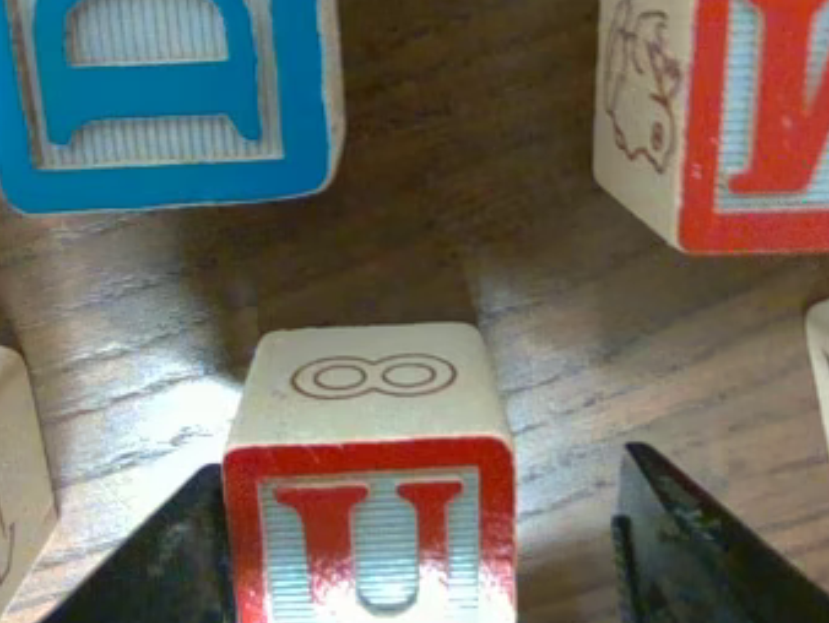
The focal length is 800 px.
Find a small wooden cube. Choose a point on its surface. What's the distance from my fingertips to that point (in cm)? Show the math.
Where the fingertips would meet: at (404, 526), depth ~ 9.5 cm
Small wooden cube: at (369, 457), depth ~ 8.0 cm
Ahead = object depth - fingertip depth = 8.0 - 9.5 = -1.5 cm
Right of the fingertips ~ -0.4 cm
Down from the fingertips ~ -1.2 cm
Straight-line distance = sqrt(ahead**2 + right**2 + down**2) = sqrt((-1.5)**2 + (-0.4)**2 + (-1.2)**2) = 2.0 cm
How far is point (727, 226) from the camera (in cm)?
7.4
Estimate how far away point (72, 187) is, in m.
0.071
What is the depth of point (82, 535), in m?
0.116
